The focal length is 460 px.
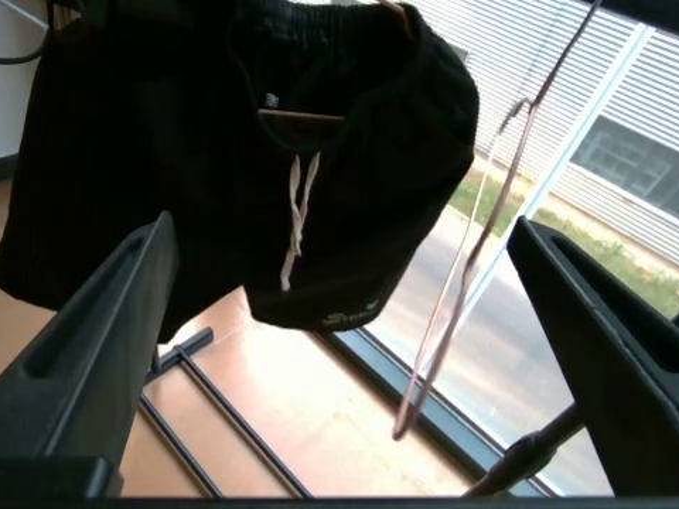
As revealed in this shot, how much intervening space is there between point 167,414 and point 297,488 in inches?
14.91

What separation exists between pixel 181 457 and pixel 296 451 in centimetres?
28.3

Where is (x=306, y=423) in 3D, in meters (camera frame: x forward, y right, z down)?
(1.208, -0.092, 0.452)

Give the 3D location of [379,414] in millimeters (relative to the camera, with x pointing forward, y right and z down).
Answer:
(1269, 108, 446)

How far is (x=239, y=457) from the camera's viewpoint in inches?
43.76

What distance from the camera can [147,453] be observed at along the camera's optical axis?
1.068 metres

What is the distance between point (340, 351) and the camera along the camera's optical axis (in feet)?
4.535

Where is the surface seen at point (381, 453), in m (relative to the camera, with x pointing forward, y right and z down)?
(1.195, 0.106, 0.521)

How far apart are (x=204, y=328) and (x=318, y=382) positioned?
0.375 m

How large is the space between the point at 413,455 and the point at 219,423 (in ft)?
1.697

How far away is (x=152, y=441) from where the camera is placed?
1.088 meters

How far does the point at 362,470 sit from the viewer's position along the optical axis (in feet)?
3.796

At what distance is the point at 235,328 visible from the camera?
4.462 feet

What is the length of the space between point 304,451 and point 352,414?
0.170 metres

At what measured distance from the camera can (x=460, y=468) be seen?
47.90 inches

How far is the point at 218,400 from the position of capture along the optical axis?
3.913 feet

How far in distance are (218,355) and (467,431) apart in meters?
0.725

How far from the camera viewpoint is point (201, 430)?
1.132m
